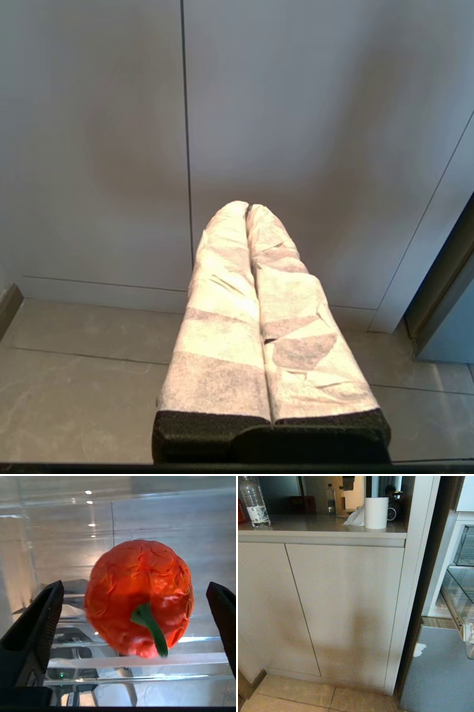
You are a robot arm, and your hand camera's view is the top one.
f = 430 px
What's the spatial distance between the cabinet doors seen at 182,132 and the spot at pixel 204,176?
10 centimetres
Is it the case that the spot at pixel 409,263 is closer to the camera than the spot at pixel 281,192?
No
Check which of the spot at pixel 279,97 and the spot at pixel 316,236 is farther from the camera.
The spot at pixel 316,236
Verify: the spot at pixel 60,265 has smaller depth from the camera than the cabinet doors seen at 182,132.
No
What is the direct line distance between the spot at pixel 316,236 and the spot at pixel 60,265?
62 centimetres
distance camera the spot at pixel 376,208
85 centimetres
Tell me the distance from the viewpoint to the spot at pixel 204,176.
81 centimetres
